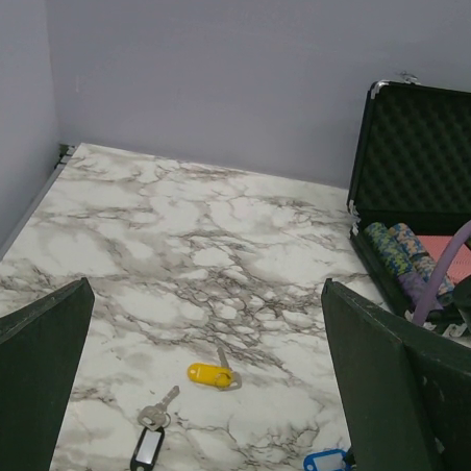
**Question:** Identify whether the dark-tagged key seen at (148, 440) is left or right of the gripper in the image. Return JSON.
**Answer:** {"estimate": "left"}

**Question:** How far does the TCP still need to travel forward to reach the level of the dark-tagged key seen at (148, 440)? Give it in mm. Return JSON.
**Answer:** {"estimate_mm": 18}

